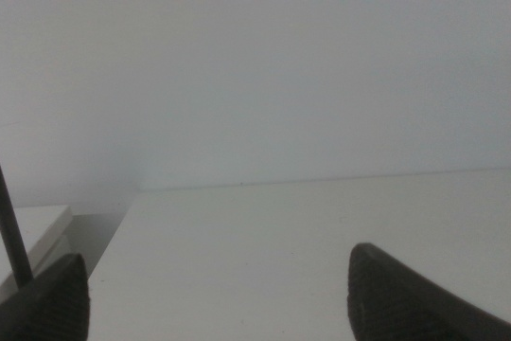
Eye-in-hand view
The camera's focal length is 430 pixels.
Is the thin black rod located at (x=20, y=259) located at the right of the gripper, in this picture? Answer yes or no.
no
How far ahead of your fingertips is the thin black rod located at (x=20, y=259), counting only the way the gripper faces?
Something like 31.5 cm.
